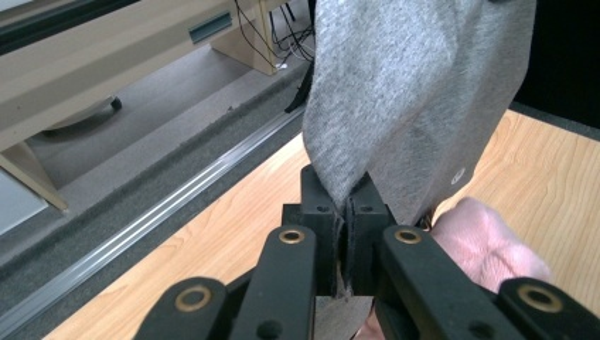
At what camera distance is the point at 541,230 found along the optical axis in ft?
1.201

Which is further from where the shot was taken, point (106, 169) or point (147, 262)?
point (106, 169)

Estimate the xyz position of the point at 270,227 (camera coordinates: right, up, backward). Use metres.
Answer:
(-0.039, -0.075, -0.405)

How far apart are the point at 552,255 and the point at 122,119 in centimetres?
172.0

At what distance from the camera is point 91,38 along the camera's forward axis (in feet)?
3.320

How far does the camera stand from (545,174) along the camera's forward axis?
41.8 centimetres

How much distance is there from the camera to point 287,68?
172.4cm

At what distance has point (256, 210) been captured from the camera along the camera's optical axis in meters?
0.425

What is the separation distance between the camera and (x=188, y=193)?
3.940ft

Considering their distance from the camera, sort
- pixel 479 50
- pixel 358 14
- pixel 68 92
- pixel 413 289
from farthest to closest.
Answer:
pixel 68 92 > pixel 479 50 > pixel 358 14 > pixel 413 289

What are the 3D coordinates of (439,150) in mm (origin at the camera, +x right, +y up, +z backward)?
(70, 10, -154)

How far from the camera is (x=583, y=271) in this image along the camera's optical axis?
331mm

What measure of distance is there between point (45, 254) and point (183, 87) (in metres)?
0.998

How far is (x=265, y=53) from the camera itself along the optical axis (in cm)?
162.9

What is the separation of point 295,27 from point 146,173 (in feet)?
4.409

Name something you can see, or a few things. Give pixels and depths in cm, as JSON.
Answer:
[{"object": "grey fabric", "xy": [402, 92], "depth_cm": 9.1}, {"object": "pink beanie", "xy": [487, 241], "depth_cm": 16.9}]

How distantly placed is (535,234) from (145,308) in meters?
0.468

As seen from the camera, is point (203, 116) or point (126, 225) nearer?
point (126, 225)
